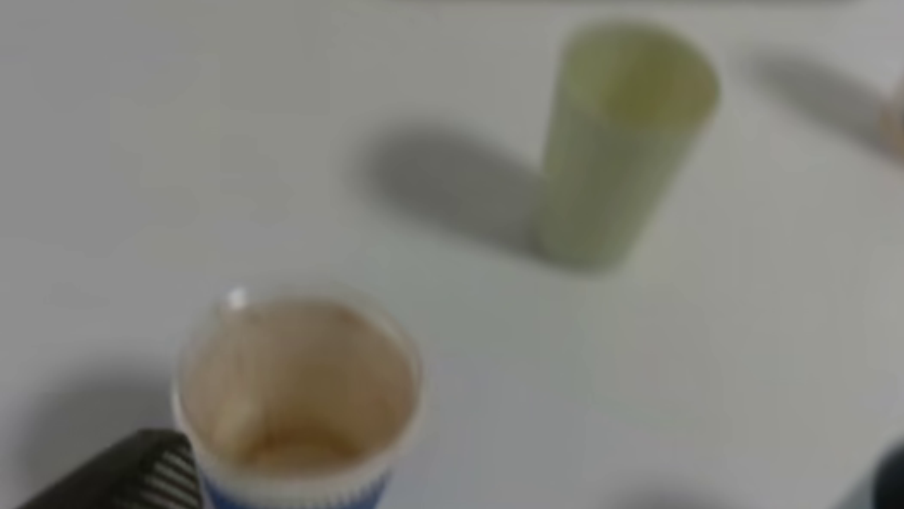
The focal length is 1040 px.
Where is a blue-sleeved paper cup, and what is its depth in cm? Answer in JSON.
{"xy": [296, 396], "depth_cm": 35.6}
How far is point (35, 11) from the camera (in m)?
0.53
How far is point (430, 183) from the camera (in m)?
0.50
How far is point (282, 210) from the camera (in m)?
0.47
